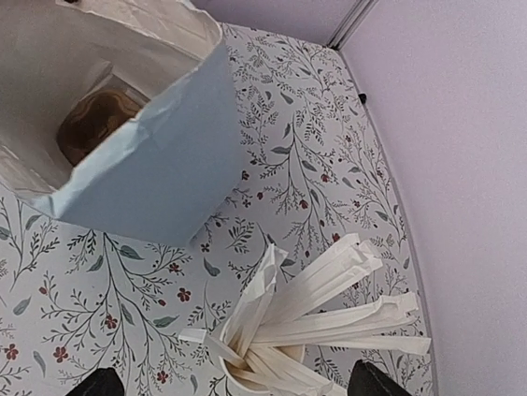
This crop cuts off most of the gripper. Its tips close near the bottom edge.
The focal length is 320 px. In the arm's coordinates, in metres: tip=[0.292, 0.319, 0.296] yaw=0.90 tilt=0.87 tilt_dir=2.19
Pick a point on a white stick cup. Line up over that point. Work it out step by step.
White stick cup: pixel (275, 351)
Going straight down, the gripper lands at: (156, 356)
Gap right in the picture ≈ 0.104 m
Gap up in the picture ≈ 0.007 m
Picture right, in the arm's axes = (cos(yaw), sin(yaw)) = (cos(0.90), sin(0.90)) = (0.622, 0.783)
Picture up, in the arm's axes = (-sin(yaw), cos(yaw)) = (-0.783, 0.622)
Move = gap right · picture right + gap up · picture up = 0.104 · (0.622, 0.783) + 0.007 · (-0.783, 0.622) = (0.059, 0.086) m
New position = tip + move = (0.292, 0.319) + (0.059, 0.086) = (0.351, 0.405) m
Distance to move = √(0.059² + 0.086²) = 0.104 m
Lined up already (within 0.02 m)? 0.104 ≥ 0.02, so no
